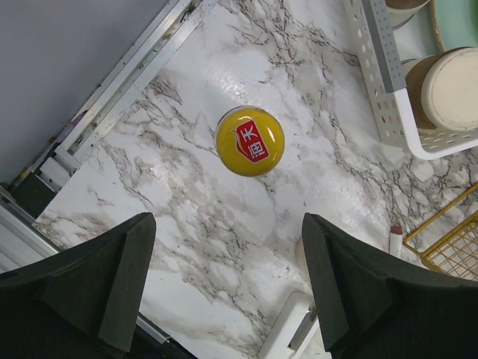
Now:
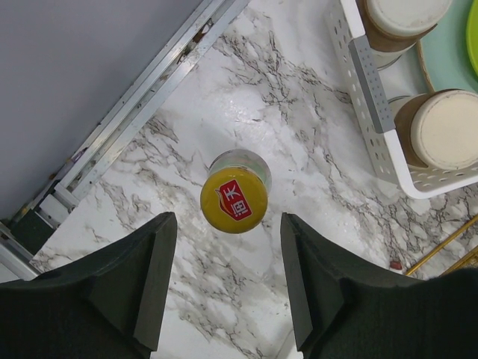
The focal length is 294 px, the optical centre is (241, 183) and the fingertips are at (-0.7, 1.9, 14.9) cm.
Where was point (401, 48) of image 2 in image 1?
[415, 5]
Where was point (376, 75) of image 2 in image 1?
[389, 31]
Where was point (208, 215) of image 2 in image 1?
[225, 157]
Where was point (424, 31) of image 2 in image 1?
out of view
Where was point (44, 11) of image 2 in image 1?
out of view
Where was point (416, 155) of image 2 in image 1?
[425, 116]
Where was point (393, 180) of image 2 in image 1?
[399, 144]
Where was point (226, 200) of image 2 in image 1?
[243, 141]
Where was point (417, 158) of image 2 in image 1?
[426, 119]
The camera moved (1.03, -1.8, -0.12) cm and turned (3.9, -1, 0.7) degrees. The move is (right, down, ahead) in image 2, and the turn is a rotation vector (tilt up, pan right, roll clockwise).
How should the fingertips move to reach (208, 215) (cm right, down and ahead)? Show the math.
Same point in image 1: (225, 157)
Lens distortion: small
Without the rotation = (225, 157) rotated by (-3.9, 1, -0.7) degrees = (230, 177)
Parallax in y = 177 - 215 = -38 px
Pixels from centre = 177 - 183 = -6 px
Depth = (focal length * move down - pixels from centre * move ahead) / parallax = (294 * (-1.8) - (-6) * (-0.12)) / (-38) = (-529.2 - 0.72) / (-38) = -529.92 / (-38) = 13.9 cm
Right of the camera = (x - centre x) * depth / focal length = (208 - 241) * 13.9 / 294 = -1.6 cm
Down from the camera = (y - centre y) * depth / focal length = (215 - 183) * 13.9 / 294 = 1.5 cm
From the fingertips = (right, down, depth) - fingertips = (-1.6, 1.5, 13.9) - (-0.7, 1.9, 14.9) = (-0.9, -0.4, -1.0) cm
Would closing now pinch that exact spot? yes
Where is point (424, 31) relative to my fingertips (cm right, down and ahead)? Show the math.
Same point in image 1: out of view, so can't triangulate
Depth ≈ 23.0 cm
Right of the camera ≈ 14.6 cm
Down from the camera ≈ -12.1 cm
From the fingertips = (right, down, depth) - fingertips = (14.6, -12.1, 23.0) - (-0.7, 1.9, 14.9) = (15.3, -14.0, 8.1) cm
Would closing now pinch that exact spot? no
